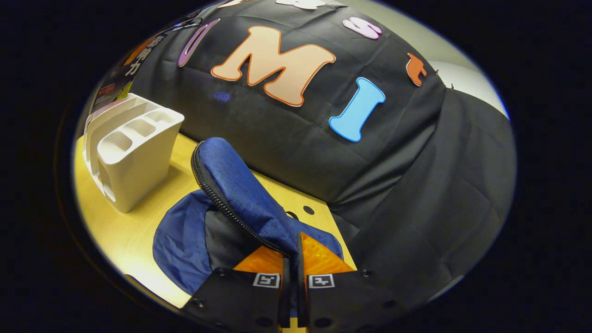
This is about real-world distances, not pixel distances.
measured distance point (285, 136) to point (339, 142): 205 mm.
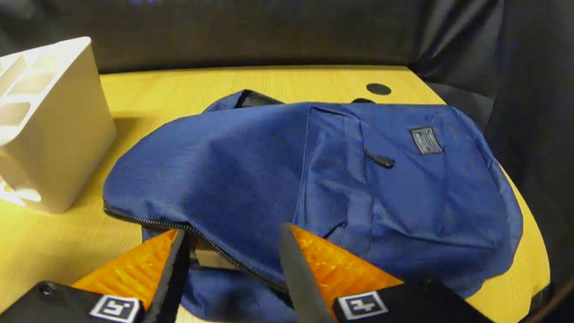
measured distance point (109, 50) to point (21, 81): 306 mm.
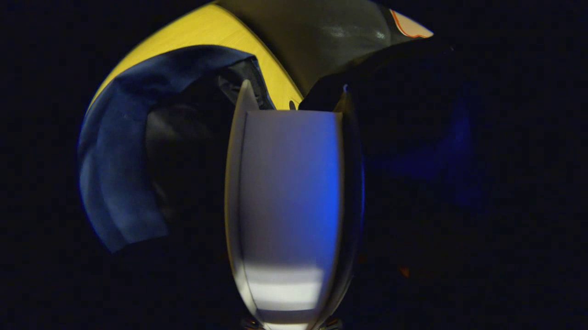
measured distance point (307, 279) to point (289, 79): 524 mm.
